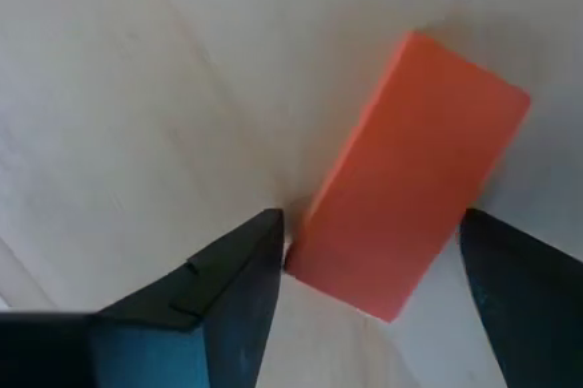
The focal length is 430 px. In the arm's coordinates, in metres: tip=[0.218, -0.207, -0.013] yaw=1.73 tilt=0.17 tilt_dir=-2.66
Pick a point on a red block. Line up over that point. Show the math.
Red block: at (411, 173)
Spot straight below the gripper: (380, 231)
Error right in the image ≈ 0.007 m
Error up in the image ≈ 0.017 m
Image right, in the arm's axes = (cos(yaw), sin(yaw)) = (cos(1.73), sin(1.73)) = (-0.159, 0.987)
Image up, in the arm's axes = (-sin(yaw), cos(yaw)) = (-0.987, -0.159)
Move = error right × image right + error up × image up = 0.007 × (-0.159, 0.987) + 0.017 × (-0.987, -0.159) = (-0.018, 0.004) m
New position = tip + move = (0.218, -0.207) + (-0.018, 0.004) = (0.200, -0.203) m
Distance to move = √((-0.018)² + 0.004²) = 0.018 m
Lined up before moving (within 0.02 m)? 0.018 < 0.02, so yes
